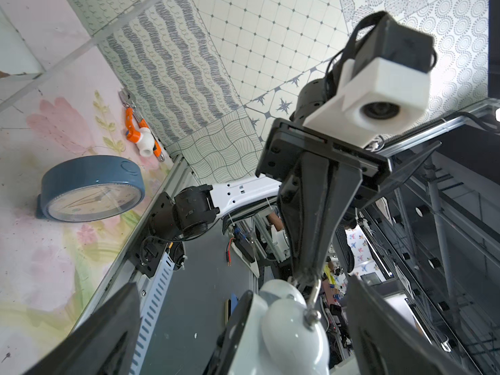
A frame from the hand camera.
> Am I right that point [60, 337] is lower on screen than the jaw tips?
Yes
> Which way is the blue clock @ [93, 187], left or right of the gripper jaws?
Left
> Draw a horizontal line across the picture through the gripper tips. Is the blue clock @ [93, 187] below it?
No
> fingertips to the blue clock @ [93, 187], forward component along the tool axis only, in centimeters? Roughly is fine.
18 cm
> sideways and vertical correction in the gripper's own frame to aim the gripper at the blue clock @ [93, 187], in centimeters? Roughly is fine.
Left 19 cm and down 6 cm
